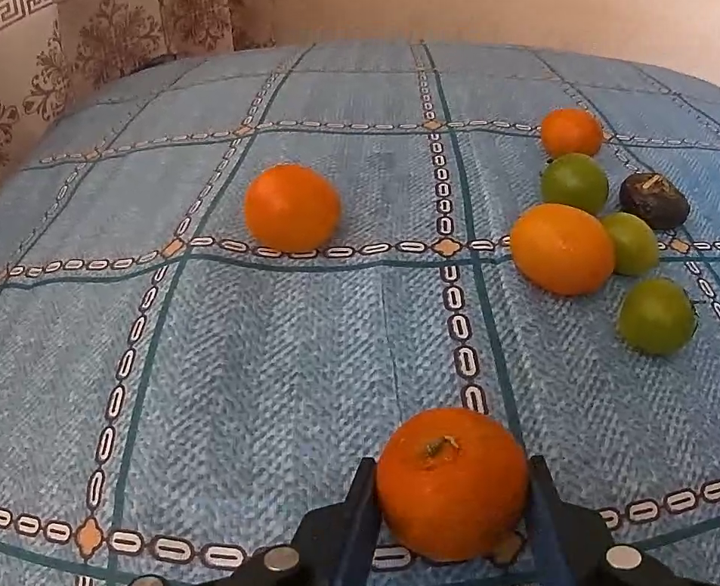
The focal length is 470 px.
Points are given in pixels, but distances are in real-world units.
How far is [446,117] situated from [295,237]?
170 millimetres

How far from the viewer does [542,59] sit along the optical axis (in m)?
0.446

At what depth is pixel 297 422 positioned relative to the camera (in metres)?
0.145

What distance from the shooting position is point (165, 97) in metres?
0.378

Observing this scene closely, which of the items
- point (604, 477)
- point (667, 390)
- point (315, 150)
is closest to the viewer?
point (604, 477)

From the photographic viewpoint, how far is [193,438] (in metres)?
0.140

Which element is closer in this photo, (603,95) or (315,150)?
(315,150)

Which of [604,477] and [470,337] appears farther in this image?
[470,337]

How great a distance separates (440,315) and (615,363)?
7.0 centimetres

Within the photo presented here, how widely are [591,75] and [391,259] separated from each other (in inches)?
14.36

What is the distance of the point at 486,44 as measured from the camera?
48.3 centimetres

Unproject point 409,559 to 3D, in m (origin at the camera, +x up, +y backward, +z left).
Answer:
(-0.072, -0.112, -0.011)

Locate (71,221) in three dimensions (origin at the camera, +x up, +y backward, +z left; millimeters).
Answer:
(48, -242, 178)

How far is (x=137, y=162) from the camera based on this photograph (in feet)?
0.930

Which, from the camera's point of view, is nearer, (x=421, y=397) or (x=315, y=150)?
(x=421, y=397)

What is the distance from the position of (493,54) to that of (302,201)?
0.380 meters

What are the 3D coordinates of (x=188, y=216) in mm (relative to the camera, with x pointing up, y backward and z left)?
(41, -228, 90)

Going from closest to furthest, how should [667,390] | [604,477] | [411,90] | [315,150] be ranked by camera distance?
[604,477], [667,390], [315,150], [411,90]

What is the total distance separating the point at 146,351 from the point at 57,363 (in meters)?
0.047

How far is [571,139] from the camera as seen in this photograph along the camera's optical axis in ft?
0.811

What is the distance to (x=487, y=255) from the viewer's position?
19.8 centimetres

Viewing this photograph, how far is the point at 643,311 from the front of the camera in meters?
0.146

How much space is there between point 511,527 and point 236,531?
7.7cm
